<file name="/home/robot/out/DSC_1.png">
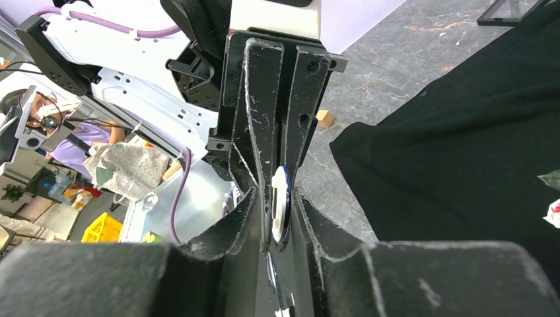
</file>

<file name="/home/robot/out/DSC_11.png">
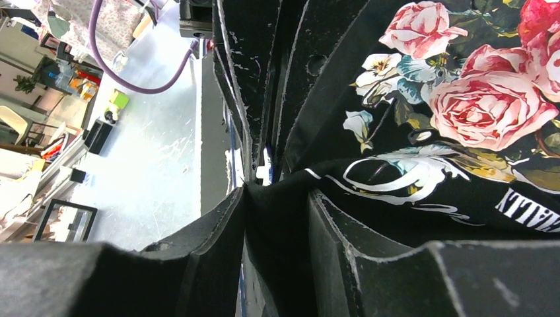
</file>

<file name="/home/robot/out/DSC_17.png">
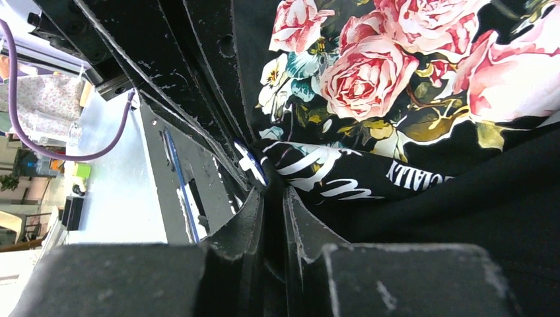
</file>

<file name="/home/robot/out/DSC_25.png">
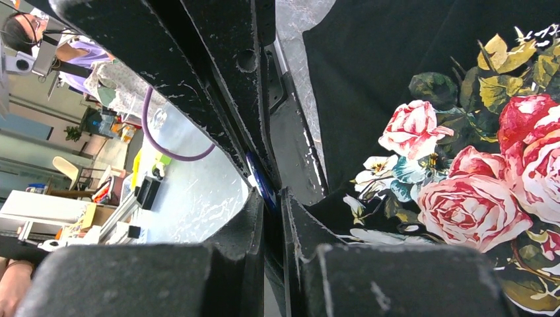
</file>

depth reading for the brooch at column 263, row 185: 0.131 metres
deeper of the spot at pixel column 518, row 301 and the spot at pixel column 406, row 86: the spot at pixel column 406, row 86
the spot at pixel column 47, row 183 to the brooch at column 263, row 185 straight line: 5.524 metres
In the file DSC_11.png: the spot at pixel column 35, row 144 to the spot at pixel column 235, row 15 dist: 5.325 metres
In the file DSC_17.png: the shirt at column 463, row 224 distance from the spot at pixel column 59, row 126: 0.909 metres
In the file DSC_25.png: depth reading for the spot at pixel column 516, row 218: 0.177 metres
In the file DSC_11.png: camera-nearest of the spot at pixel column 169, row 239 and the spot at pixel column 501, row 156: the spot at pixel column 169, row 239
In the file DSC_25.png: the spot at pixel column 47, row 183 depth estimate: 4.347 metres
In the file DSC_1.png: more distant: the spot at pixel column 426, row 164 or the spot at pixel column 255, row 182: the spot at pixel column 426, row 164
